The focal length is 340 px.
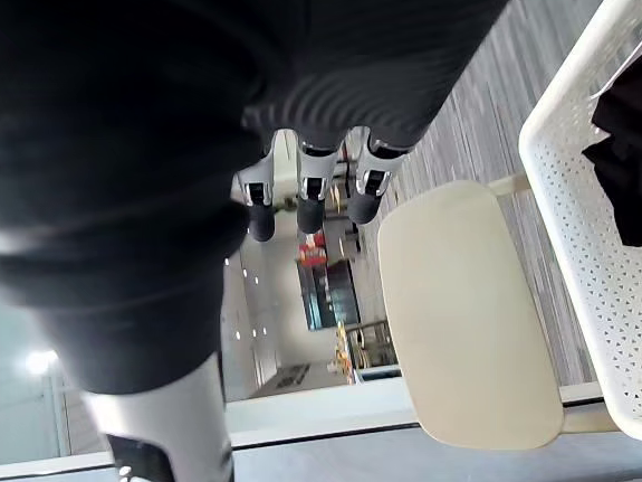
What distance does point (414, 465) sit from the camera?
54.0cm

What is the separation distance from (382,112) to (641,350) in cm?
44.9

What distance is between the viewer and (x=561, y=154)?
42.2 cm

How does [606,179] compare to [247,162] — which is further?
[606,179]

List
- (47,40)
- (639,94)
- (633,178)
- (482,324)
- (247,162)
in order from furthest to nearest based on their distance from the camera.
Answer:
(482,324)
(633,178)
(639,94)
(247,162)
(47,40)

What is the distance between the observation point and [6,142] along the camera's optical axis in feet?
0.12

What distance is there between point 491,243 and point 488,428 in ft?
0.80

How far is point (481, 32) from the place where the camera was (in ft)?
0.21

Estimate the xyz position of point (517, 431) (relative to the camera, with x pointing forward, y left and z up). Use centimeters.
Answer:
(41.1, -24.2, -23.5)

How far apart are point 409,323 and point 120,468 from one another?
49.4 cm

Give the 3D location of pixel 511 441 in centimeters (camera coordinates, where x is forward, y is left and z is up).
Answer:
(41.0, -23.6, -24.7)

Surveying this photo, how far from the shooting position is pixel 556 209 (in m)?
0.41

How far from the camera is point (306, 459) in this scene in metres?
0.56

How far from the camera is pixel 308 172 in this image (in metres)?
0.14

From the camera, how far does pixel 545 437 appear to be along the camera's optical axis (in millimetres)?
399

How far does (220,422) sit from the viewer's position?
65mm

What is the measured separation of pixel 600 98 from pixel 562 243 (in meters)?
0.15

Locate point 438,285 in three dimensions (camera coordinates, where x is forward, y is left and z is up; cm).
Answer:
(50.0, -17.1, -6.6)

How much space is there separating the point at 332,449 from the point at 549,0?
1371mm

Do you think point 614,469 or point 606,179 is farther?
point 614,469

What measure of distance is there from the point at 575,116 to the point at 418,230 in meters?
0.22

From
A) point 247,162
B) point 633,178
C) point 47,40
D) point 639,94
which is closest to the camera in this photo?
point 47,40

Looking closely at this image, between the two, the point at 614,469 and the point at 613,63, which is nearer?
the point at 613,63
